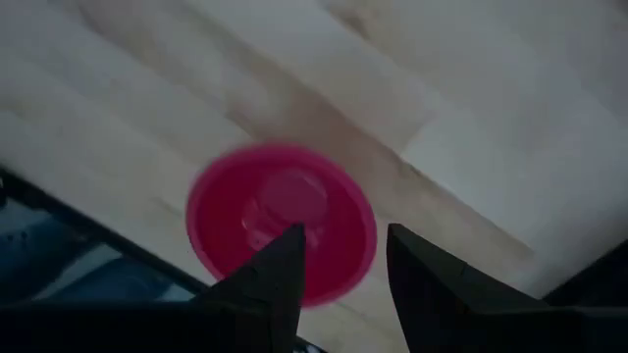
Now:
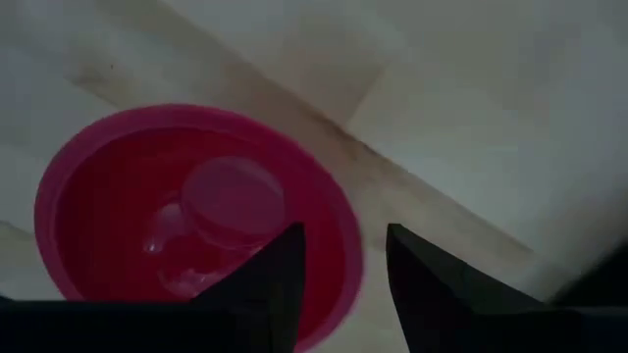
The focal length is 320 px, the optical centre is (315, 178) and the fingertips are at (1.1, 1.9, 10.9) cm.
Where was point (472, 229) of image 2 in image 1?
[486, 232]
